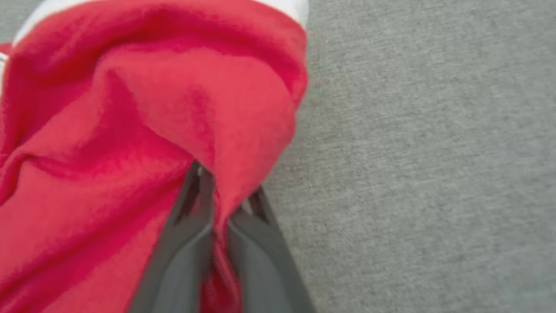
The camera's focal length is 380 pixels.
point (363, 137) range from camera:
0.146 m
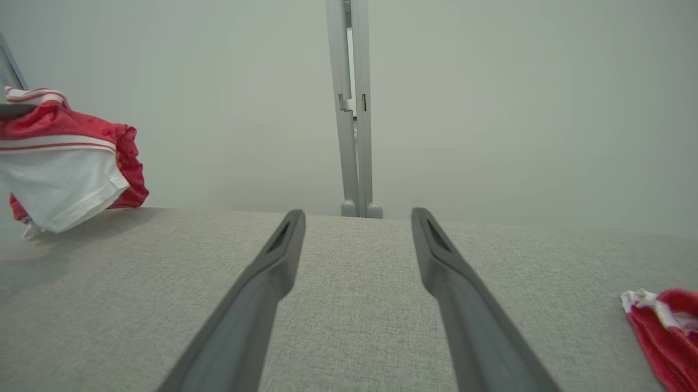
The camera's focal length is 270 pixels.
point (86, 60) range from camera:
0.694 m
